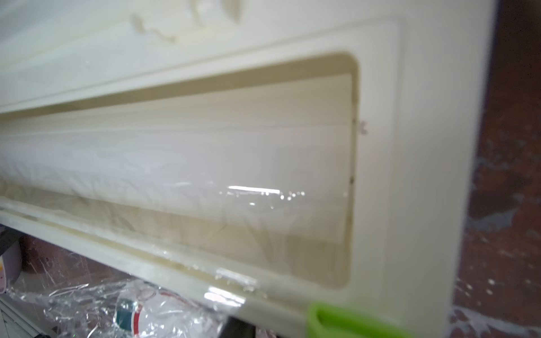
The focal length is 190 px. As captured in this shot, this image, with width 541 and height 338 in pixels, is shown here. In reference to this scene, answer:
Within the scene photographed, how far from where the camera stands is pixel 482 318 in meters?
0.100

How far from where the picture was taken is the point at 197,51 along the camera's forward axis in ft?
0.181

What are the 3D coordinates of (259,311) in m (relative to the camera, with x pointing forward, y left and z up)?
(0.076, 0.002, -0.052)

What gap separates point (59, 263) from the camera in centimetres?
29.9

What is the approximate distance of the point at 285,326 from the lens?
0.204ft

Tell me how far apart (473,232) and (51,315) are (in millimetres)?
605

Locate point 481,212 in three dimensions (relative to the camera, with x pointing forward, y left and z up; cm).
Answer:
(9.3, -10.7, -1.9)

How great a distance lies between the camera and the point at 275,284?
0.275 feet

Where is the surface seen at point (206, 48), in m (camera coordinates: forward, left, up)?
(0.054, 0.016, 0.032)

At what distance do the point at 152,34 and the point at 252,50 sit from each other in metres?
0.031

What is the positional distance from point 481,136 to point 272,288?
0.116 m

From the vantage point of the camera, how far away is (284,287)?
0.082 meters

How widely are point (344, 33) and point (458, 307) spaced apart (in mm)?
145

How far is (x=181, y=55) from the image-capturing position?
5.7cm

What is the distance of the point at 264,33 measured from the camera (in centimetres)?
4.9

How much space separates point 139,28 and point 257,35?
0.038 metres

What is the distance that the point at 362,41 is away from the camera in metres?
0.045
